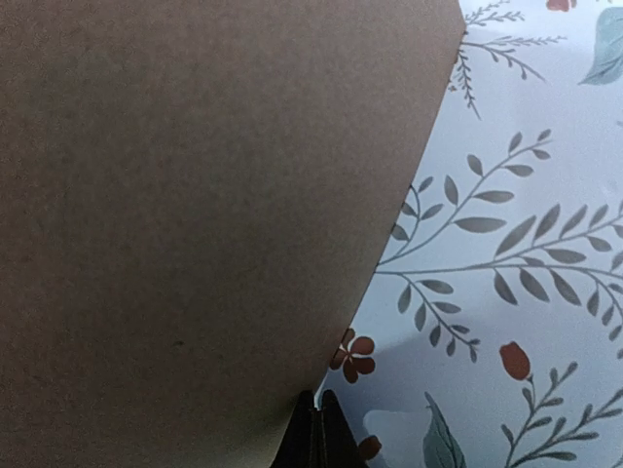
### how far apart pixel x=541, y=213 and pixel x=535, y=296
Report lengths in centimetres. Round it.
The distance is about 2cm.

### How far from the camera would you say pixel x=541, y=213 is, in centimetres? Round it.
Somewhere near 7cm.

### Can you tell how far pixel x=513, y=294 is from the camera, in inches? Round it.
Looks like 3in.

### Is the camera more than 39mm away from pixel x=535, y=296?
yes

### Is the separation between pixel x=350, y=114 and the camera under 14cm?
yes

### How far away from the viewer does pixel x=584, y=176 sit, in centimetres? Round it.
It's roughly 6cm from the lens.

